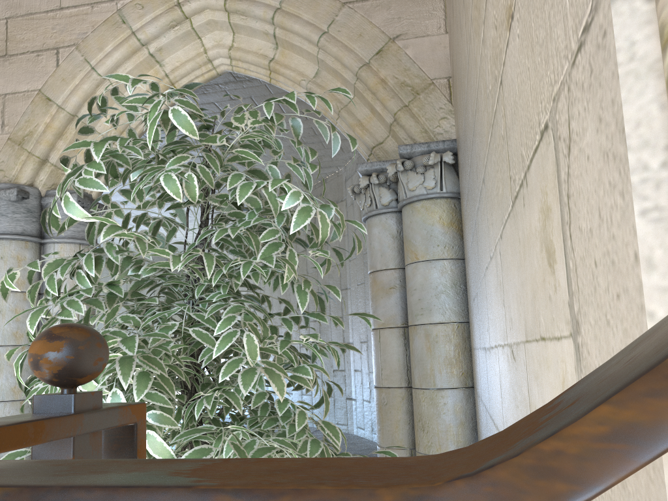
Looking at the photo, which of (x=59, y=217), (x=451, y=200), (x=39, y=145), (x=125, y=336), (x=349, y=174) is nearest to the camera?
(x=125, y=336)

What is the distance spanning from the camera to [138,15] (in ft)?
8.40

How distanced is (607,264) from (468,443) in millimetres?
1901

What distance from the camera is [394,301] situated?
2.28 metres

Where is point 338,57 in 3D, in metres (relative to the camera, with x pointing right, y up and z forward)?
(0.02, 0.90, 2.36)

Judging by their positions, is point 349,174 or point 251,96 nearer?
point 251,96

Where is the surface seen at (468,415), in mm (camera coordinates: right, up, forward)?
(475, -488, 2037)

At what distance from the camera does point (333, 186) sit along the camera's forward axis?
25.1 feet

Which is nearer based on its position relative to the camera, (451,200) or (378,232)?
(451,200)

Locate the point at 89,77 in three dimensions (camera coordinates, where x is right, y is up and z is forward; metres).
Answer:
(-1.09, 0.89, 2.57)

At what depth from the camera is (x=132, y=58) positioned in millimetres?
2615

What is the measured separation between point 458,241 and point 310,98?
112 centimetres

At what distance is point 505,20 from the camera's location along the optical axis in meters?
0.53

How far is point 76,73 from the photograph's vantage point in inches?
102

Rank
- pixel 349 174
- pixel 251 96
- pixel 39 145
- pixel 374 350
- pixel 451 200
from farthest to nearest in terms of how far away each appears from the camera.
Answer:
pixel 349 174 → pixel 251 96 → pixel 39 145 → pixel 374 350 → pixel 451 200

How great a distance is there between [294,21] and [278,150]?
58.0 inches

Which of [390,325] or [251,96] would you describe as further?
[251,96]

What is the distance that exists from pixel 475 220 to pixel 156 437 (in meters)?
0.78

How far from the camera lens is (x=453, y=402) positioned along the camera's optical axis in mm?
2036

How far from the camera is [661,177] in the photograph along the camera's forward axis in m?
0.20

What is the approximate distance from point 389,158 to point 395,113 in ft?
0.68

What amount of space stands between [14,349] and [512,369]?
800mm

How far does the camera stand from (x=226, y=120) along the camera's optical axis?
580cm
